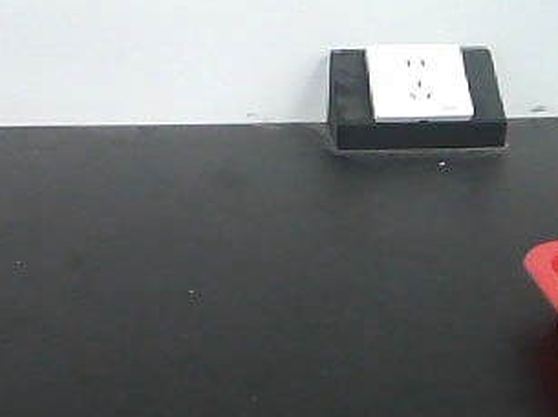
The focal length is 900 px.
**Is the 4.2cm opening of the gripper too small for the socket? Return a boolean.**
true

**Should the socket be slid right or left to be centred horizontally, assuming the camera doesn't move?**
left

